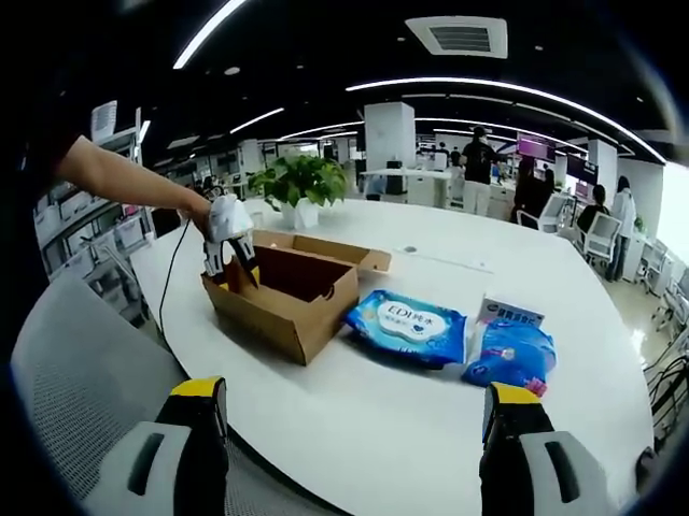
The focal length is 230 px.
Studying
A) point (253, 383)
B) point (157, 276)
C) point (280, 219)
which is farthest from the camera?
point (280, 219)

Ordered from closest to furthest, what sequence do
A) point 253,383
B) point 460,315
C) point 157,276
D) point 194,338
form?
point 253,383
point 460,315
point 194,338
point 157,276

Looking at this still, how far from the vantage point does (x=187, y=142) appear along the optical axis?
3.944 meters

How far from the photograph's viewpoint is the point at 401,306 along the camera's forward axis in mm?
364

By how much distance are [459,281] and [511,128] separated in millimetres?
6471

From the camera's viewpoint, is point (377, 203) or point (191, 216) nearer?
point (191, 216)

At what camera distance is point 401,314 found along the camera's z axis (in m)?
0.347

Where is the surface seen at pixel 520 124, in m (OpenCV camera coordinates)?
(4.322, -3.990, 3.670)

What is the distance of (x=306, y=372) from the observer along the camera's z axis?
30.2 cm

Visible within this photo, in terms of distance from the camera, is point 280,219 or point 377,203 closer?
point 280,219

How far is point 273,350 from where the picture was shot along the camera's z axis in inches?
13.35

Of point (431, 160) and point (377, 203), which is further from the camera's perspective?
point (431, 160)

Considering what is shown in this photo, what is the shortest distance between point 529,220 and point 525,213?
9.7cm

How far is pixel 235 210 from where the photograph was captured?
0.321m

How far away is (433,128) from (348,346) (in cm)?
657.6

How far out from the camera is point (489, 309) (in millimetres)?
326

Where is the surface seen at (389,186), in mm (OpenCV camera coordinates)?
(692, -1790, 4187)

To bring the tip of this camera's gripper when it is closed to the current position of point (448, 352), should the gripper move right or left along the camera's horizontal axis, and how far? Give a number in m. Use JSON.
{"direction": "right", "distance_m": 0.115}

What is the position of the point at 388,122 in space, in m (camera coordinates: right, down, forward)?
(0.814, -3.719, 4.468)

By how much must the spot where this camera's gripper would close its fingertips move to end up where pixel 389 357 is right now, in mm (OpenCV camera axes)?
(41, 64, 192)

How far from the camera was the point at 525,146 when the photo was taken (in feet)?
6.727

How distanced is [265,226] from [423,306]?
0.845 m

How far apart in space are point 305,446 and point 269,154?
6.291m

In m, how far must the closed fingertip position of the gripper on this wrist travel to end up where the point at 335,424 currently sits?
0.163

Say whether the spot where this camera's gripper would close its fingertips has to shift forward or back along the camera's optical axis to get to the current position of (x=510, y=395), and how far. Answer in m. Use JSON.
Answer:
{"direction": "back", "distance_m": 0.051}

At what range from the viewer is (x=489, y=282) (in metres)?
0.476

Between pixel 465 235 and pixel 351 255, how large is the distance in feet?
1.508
